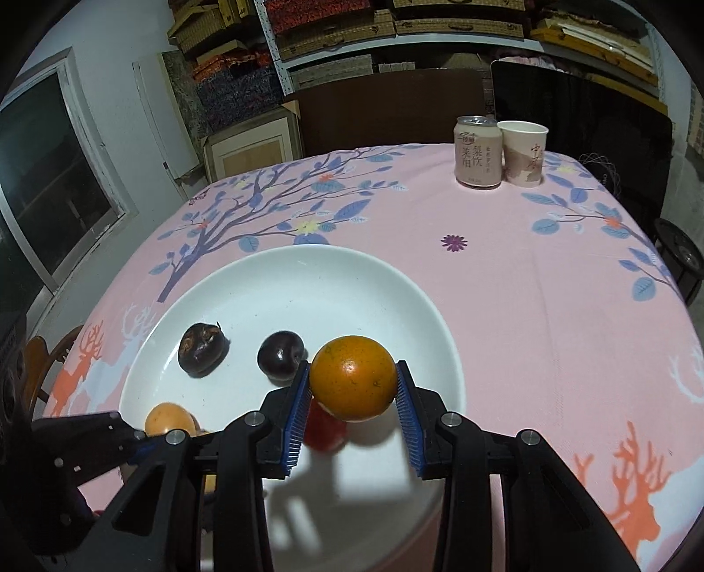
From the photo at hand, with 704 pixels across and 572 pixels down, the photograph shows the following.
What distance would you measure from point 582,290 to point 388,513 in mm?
224

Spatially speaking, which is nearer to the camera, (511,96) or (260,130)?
(511,96)

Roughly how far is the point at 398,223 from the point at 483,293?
128 mm

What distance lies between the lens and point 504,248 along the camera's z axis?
0.227 metres

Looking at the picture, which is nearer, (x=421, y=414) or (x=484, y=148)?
(x=421, y=414)

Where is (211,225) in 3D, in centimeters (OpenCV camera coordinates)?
(-23.9, -12.4, 39.8)

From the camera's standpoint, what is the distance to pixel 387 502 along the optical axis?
11.1 centimetres

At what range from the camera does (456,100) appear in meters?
0.828

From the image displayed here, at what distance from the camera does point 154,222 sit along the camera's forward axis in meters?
1.112

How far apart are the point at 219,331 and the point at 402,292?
142 mm

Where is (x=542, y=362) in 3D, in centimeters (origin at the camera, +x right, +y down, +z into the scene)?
(12.9, 4.2, 14.9)

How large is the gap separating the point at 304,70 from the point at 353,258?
1280mm

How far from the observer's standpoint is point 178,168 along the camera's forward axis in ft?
3.822

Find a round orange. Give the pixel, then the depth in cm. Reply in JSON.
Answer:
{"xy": [352, 377], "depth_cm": 10.1}

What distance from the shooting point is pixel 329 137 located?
3.589 feet

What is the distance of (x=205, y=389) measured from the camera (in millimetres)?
184

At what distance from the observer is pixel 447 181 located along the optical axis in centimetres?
33.2

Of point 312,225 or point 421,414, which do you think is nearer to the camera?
point 421,414
